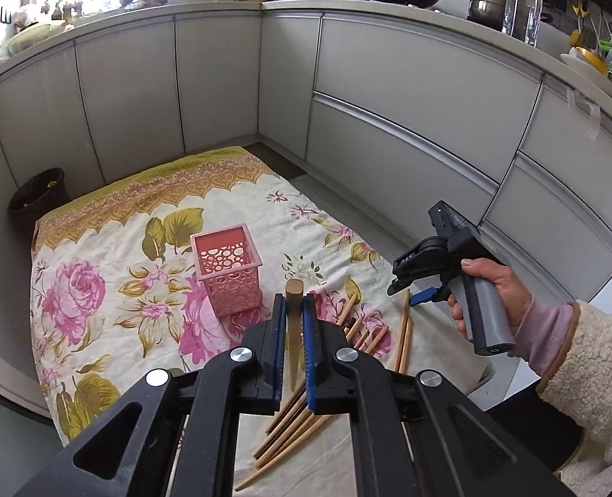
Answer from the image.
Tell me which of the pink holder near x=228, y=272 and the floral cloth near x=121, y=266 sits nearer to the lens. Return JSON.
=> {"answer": "pink holder"}
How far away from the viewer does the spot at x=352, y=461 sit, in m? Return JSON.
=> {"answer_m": 0.240}
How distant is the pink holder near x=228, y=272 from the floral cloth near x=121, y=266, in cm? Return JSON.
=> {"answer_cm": 24.9}
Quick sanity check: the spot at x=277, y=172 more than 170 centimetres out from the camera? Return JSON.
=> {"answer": false}
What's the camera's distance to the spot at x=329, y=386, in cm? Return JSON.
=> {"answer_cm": 7.0}
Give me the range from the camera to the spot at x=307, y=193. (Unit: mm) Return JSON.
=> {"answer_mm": 1124}
